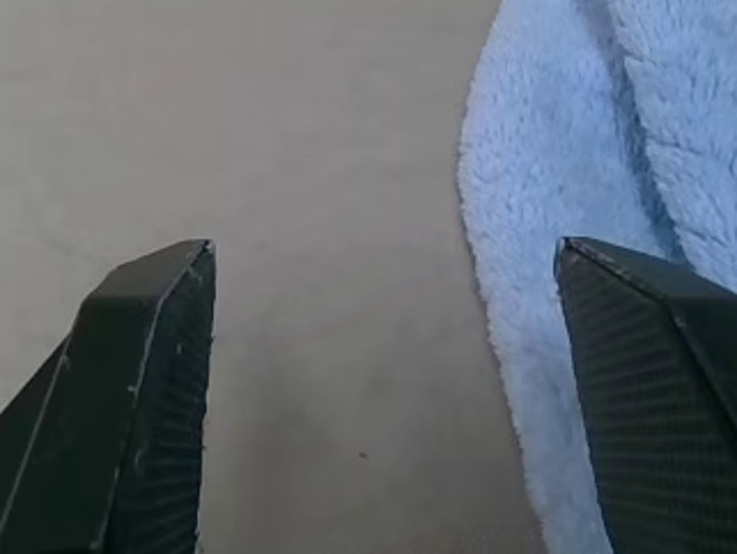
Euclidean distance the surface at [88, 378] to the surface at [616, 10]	4.5in
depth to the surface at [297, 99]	6.6in
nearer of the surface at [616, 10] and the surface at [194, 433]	The surface at [194, 433]
